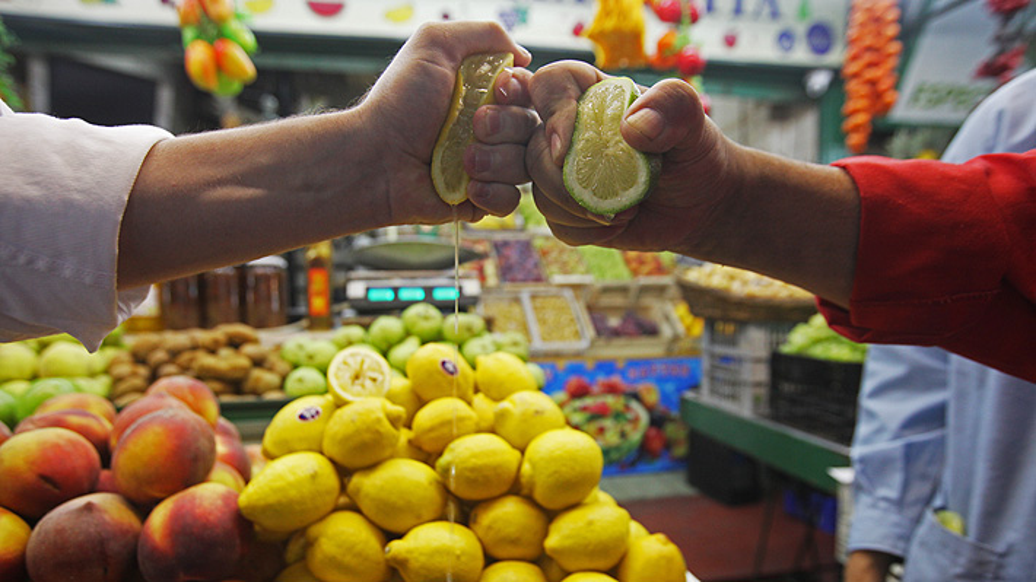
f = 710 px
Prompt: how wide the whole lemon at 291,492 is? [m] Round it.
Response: Approximately 0.05 m.

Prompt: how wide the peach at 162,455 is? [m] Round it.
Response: Approximately 0.08 m.

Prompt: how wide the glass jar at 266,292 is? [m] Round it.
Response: Approximately 0.08 m.

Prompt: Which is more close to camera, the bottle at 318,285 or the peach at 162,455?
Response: The peach.

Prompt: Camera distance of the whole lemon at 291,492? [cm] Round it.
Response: Approximately 49 cm.

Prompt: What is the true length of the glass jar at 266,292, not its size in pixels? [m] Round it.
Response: Approximately 0.12 m.

